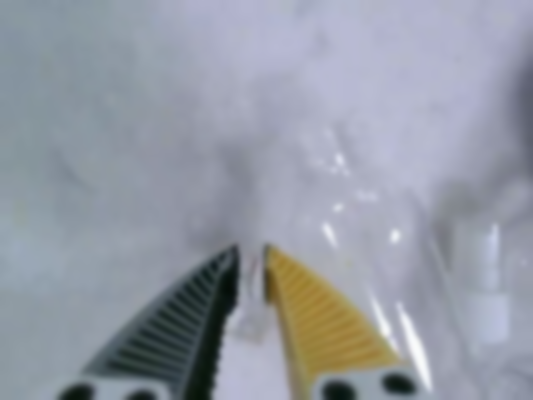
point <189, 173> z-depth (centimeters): 12.9
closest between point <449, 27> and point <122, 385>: point <122, 385>
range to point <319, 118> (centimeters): 13.1
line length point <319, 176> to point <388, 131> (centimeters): 2.9
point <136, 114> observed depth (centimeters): 12.4
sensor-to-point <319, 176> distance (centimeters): 13.3
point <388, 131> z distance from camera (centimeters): 13.4
